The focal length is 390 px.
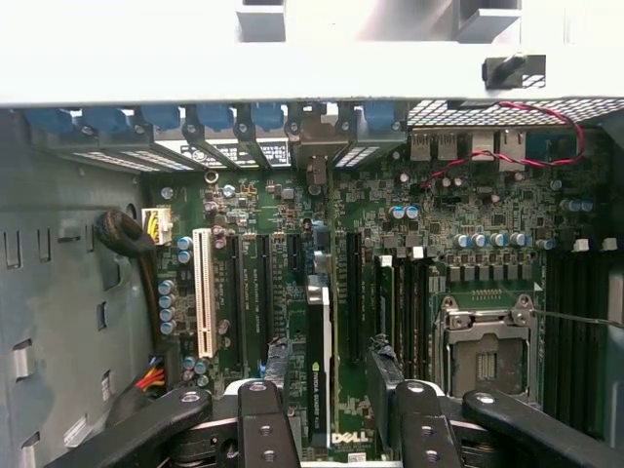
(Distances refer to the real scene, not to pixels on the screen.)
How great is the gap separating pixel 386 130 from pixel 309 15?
163mm

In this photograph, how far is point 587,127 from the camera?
0.775 ft

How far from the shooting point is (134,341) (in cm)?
24.1

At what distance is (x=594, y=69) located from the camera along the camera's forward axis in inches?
4.50

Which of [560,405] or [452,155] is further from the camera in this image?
[560,405]

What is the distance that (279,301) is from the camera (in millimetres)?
268

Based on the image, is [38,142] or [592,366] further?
[592,366]

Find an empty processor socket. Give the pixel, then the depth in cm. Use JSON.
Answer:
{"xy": [485, 353], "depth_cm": 27.4}

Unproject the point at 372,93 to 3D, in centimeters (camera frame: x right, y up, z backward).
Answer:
(1.8, 4.3, -11.3)

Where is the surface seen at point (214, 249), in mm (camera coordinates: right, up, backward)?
(-66, -7, -262)

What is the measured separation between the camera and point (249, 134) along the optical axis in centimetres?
15.4

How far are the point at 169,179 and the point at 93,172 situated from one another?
63 mm

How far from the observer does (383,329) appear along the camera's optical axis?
25.7 centimetres

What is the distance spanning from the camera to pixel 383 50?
11.1 centimetres

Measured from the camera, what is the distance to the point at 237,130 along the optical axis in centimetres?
15.3

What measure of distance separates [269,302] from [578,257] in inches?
8.68

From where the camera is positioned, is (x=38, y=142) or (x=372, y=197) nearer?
(x=38, y=142)

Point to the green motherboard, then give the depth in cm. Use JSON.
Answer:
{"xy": [449, 209], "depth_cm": 26.7}

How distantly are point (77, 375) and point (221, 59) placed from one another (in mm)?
161

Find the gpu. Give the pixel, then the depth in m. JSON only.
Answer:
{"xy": [320, 357], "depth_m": 0.201}
